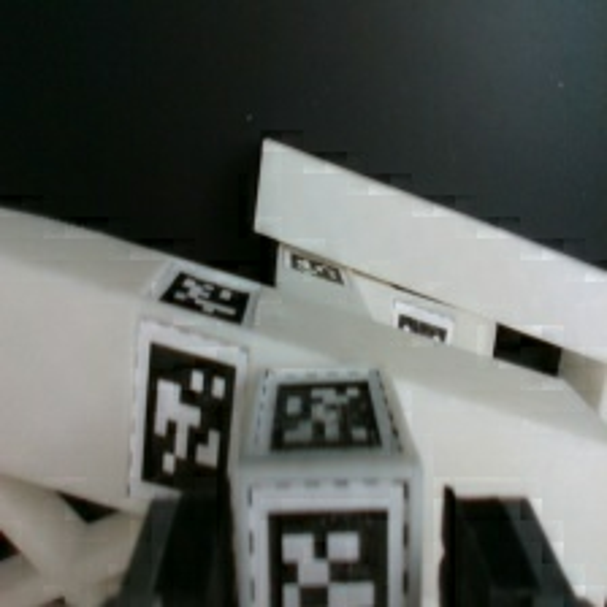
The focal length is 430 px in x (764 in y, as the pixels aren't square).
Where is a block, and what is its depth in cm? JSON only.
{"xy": [326, 508], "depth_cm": 7.0}
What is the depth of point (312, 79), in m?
0.190
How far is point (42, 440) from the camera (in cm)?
10.4
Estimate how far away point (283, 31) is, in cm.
18.7
